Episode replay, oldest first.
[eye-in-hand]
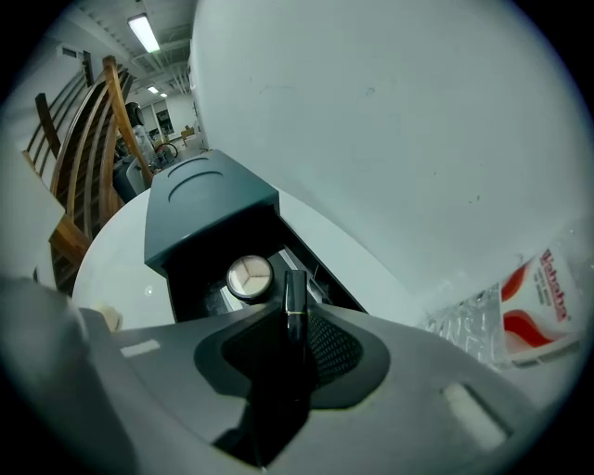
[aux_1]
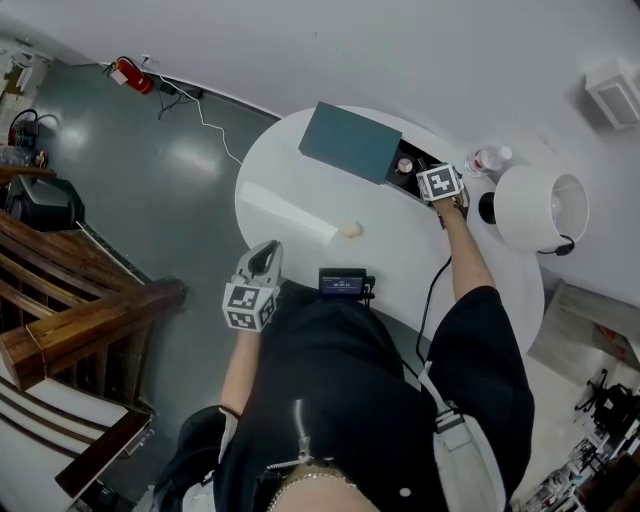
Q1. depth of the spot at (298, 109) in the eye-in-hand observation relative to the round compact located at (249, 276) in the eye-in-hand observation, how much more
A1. about 26 mm

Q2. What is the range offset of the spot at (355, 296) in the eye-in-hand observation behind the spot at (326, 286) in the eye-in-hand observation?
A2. about 23 mm

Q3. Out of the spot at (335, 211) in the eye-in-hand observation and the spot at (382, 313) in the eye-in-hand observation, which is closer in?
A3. the spot at (382, 313) in the eye-in-hand observation

